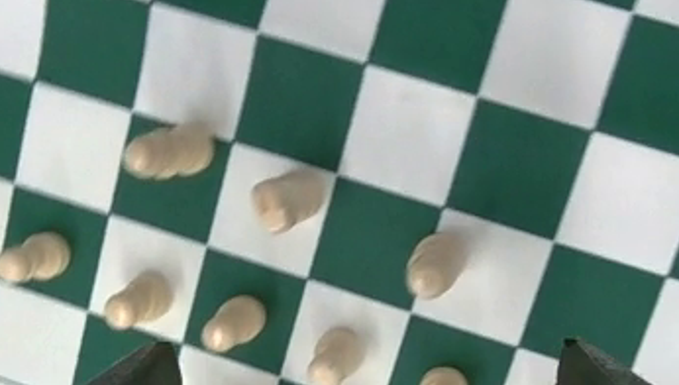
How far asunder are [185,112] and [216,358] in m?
0.086

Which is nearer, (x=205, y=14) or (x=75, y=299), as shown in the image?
(x=205, y=14)

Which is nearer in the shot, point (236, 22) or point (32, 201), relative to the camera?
point (236, 22)

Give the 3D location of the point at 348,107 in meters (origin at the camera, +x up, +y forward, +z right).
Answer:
(0.027, 0.277, 0.003)

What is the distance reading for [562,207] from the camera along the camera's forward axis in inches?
10.46

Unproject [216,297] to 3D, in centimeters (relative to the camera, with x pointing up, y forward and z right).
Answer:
(-3.7, 29.4, -4.2)

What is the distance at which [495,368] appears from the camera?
276 mm

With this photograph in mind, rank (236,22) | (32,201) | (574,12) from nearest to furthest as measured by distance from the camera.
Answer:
(574,12), (236,22), (32,201)

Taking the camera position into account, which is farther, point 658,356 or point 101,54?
point 101,54

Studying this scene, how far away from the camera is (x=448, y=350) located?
0.279 meters

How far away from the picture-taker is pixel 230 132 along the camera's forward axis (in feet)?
0.941

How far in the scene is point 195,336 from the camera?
29.8 cm

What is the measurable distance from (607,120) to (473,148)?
0.042m

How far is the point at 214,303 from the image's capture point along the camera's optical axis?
0.967 ft

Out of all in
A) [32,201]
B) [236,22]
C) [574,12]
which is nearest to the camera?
[574,12]

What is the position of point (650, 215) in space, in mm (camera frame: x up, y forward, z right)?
(-7, 260, 97)

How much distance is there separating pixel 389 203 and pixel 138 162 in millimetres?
81

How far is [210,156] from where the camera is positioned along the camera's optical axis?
0.286 meters

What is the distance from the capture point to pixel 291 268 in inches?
11.32

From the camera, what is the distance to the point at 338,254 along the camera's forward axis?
0.283 metres

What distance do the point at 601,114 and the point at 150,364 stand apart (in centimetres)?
17.7

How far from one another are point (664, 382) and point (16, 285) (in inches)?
8.99

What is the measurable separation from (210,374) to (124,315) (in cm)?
4.2
